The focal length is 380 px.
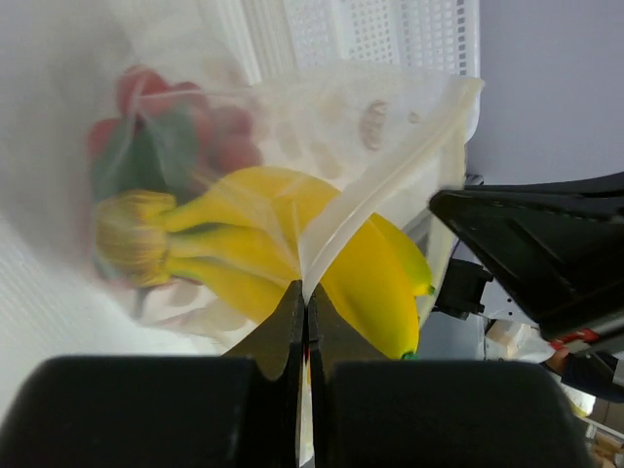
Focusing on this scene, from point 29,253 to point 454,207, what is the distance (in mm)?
302

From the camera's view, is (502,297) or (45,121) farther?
(502,297)

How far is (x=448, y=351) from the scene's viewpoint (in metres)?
0.892

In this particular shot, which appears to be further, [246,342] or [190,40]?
[190,40]

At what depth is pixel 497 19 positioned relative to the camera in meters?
0.657

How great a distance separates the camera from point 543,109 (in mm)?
683

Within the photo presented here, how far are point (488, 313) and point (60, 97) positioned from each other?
21.88 inches

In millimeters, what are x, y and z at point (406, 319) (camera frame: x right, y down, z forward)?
(41, 36, 169)

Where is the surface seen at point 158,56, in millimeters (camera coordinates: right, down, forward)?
(-132, -154, 320)

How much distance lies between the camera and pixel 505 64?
68.5 centimetres

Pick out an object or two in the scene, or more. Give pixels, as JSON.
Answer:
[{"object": "zipper", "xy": [390, 166]}]

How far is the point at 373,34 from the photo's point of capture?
0.493 m

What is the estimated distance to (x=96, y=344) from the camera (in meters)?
0.331

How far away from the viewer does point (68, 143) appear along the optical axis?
28.8 cm

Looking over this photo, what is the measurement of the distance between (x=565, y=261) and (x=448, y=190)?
65 millimetres

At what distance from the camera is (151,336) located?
0.367 m

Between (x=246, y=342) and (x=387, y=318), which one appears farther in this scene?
(x=387, y=318)

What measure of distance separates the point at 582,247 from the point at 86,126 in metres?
0.338
